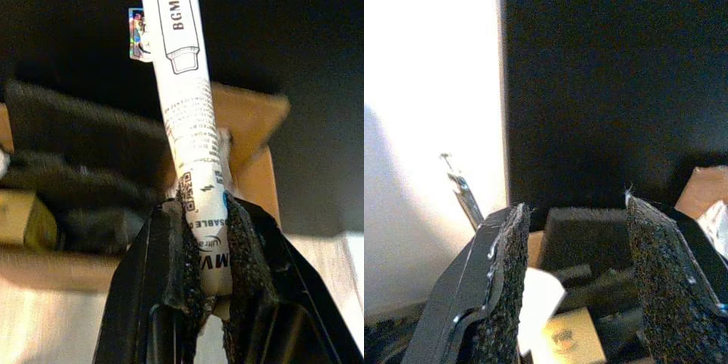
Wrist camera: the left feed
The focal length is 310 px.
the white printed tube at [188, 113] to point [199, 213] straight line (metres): 0.035
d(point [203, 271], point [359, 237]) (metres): 0.877
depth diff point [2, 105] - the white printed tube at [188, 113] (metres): 0.306
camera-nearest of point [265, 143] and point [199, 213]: point [199, 213]
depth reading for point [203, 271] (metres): 0.085
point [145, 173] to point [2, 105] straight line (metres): 0.219
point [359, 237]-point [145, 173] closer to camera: point [145, 173]
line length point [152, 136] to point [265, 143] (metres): 0.161
